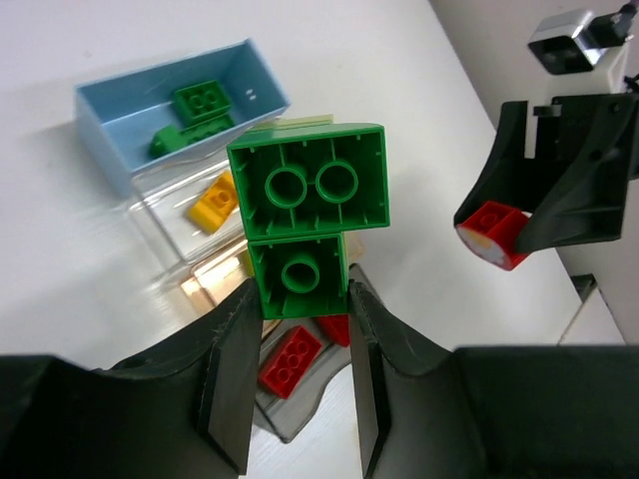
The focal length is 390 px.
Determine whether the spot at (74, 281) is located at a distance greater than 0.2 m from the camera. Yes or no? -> yes
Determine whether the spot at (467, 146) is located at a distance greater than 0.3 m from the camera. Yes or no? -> yes
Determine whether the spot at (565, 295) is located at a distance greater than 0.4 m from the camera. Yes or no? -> yes
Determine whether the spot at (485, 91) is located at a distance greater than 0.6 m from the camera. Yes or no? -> yes
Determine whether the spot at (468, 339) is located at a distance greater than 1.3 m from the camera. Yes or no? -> no
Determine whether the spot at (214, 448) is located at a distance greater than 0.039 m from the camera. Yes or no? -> yes
